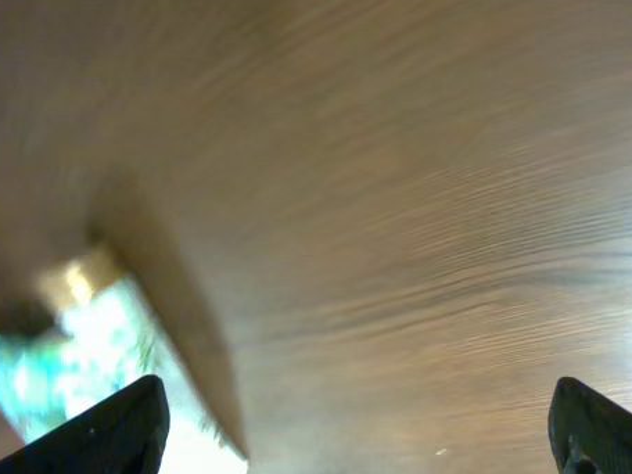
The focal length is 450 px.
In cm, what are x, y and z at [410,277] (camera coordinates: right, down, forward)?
(5.5, 2.4, 25.6)

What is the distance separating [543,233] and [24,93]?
0.32 metres

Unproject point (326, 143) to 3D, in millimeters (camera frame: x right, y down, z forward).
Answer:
(6, -50, 243)

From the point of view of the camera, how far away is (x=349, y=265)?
266mm

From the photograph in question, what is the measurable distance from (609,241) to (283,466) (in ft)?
0.93

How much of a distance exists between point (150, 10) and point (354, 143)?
5.20 inches

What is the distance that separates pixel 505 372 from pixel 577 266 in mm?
78

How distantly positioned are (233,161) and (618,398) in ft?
0.85

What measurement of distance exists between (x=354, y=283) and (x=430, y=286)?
1.79 inches

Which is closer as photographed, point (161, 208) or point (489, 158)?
point (489, 158)

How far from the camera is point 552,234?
0.723 feet

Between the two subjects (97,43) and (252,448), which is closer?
(97,43)

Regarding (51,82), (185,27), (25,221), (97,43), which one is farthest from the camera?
(25,221)

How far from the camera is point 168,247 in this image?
0.31 m

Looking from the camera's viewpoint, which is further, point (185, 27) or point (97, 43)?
point (97, 43)

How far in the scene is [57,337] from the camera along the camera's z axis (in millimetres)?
335

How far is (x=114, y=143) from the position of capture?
0.953ft

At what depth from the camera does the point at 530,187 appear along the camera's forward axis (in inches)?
8.50

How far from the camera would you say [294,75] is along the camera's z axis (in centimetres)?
23.5

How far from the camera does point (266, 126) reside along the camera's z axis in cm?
25.1

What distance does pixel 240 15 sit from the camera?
0.23 meters

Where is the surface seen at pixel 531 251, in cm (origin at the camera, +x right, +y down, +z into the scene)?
(11.3, 0.8, 22.7)

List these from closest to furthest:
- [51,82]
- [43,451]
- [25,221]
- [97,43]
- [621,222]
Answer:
[43,451] → [621,222] → [97,43] → [51,82] → [25,221]
